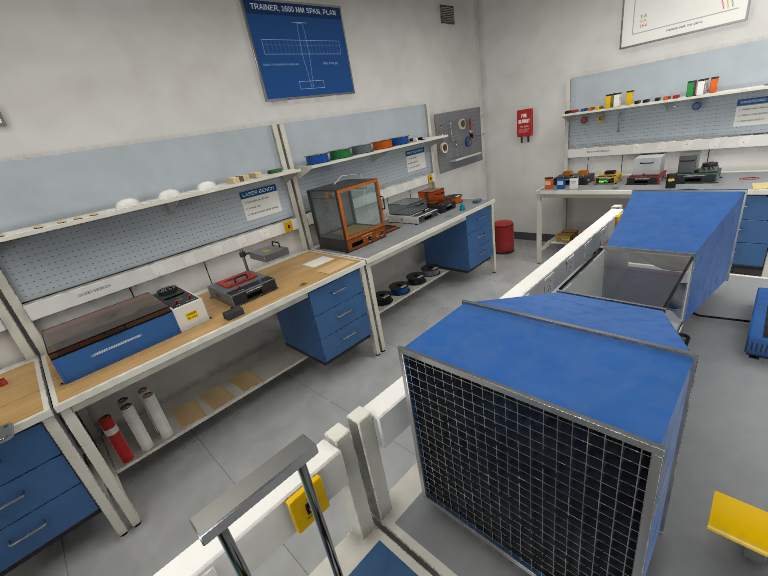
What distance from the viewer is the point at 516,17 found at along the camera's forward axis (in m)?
3.987

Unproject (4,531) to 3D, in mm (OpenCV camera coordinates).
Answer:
(-1561, 1002, 1542)

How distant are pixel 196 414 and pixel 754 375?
2667mm

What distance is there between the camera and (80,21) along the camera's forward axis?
1.959m

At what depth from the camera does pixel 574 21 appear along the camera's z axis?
3.655 metres

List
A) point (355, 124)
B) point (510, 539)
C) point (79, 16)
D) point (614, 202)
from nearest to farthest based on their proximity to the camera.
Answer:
point (510, 539), point (79, 16), point (355, 124), point (614, 202)

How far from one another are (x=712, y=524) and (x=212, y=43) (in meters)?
3.150

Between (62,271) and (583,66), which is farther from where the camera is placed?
(583,66)

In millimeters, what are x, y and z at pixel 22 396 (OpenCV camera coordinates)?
(-1622, 487, 1681)

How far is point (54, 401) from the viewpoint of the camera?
5.248 feet

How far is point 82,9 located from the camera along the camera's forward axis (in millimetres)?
1957

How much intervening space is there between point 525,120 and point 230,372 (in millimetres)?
4041

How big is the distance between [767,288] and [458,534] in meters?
1.481

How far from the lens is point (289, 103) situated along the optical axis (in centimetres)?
284.7

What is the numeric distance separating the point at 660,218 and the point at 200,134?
257.0cm

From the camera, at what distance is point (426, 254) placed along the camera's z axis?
159.33 inches

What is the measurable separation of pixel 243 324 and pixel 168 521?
104.4cm

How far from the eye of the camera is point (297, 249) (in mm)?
3119

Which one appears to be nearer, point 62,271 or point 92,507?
point 92,507

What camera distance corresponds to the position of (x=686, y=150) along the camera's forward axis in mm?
3403

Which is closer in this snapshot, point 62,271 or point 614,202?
point 62,271

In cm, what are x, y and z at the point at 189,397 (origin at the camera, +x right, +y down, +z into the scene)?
(-133.1, 74.9, 256.4)

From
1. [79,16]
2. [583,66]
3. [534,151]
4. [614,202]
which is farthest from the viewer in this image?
[534,151]
